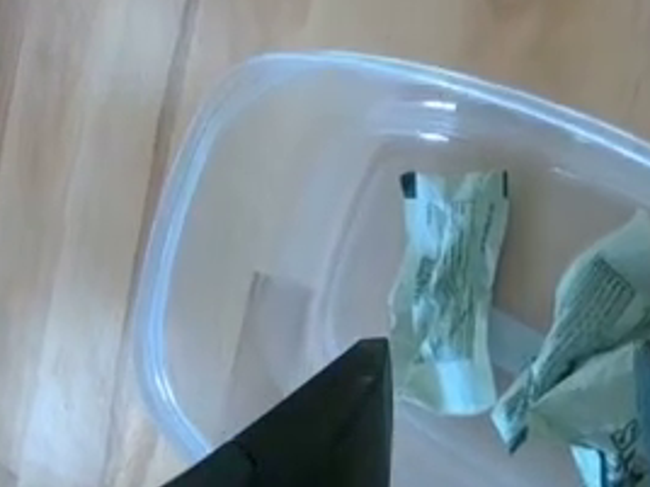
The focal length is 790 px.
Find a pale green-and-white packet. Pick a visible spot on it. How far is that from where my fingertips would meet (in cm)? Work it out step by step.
Where the fingertips would meet: at (518, 375), depth ≈ 11.0 cm
Pale green-and-white packet: at (452, 204), depth ≈ 18.2 cm
Forward = object depth - fingertip depth = 18.2 - 11.0 = 7.2 cm
Right of the fingertips ≈ -0.9 cm
Down from the fingertips ≈ -2.7 cm
Distance = √(forward² + right² + down²) = √(7.2² + (-0.9)² + (-2.7)²) = 7.7 cm
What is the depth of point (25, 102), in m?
0.28
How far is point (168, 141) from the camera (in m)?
0.24
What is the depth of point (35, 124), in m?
0.27
